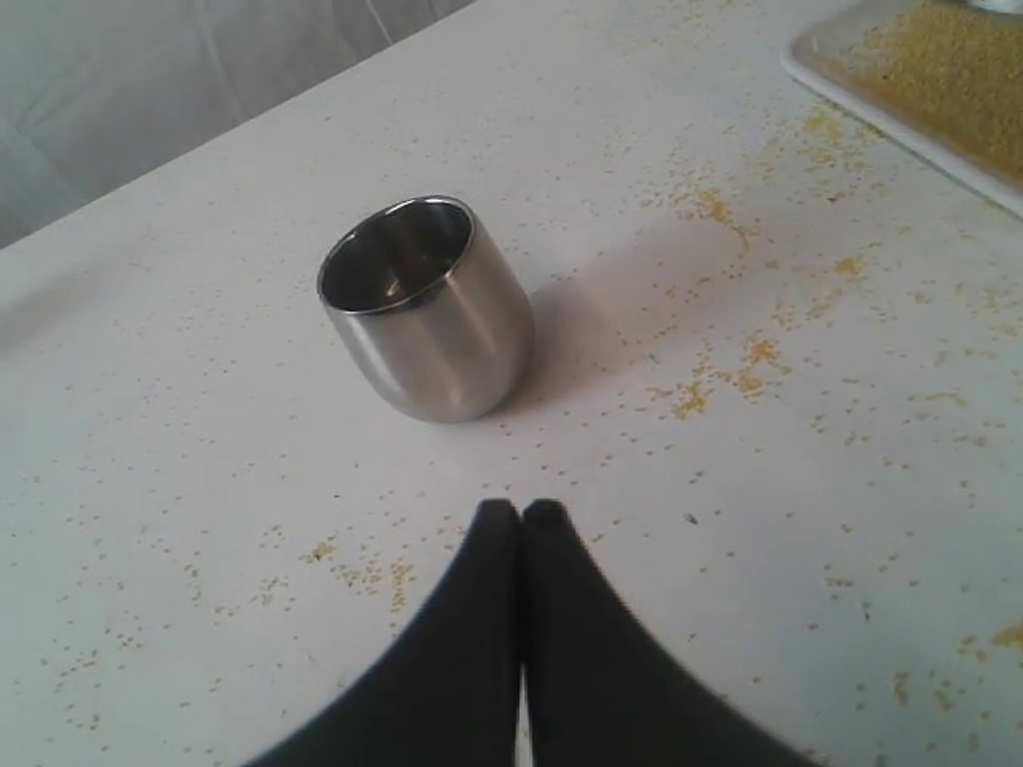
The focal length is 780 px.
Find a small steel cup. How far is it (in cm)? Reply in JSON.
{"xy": [424, 299], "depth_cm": 27.8}
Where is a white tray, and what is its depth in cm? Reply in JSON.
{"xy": [828, 39], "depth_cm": 43.4}
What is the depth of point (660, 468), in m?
0.280
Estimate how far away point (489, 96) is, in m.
0.538
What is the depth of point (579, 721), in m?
0.065
